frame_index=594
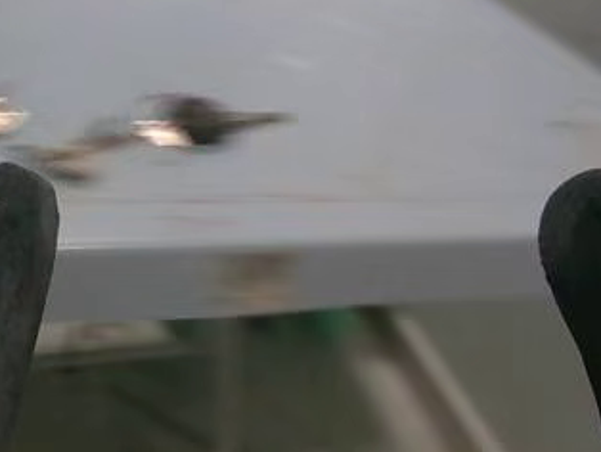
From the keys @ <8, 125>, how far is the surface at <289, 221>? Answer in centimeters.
Approx. 14 cm
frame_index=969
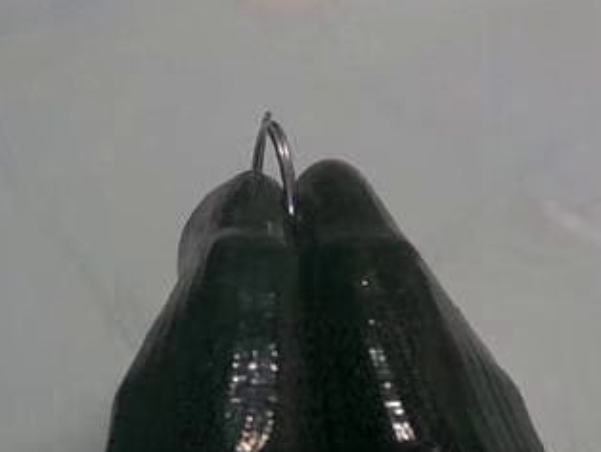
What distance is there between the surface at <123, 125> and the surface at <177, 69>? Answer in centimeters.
Approx. 5 cm
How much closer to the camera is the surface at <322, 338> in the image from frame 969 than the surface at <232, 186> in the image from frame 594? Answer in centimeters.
30 cm
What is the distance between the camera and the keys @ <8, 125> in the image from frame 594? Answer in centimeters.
Approx. 36 cm
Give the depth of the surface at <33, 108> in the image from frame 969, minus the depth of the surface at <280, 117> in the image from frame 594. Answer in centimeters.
-14 cm
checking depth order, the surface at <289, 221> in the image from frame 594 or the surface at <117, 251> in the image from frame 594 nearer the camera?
The surface at <117, 251> in the image from frame 594
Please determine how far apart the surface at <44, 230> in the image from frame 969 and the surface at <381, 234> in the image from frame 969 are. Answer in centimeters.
Approx. 17 cm
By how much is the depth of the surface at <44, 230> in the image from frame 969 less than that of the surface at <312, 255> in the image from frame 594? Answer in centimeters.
11 cm
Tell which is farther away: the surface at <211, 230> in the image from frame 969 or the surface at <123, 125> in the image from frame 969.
The surface at <123, 125> in the image from frame 969
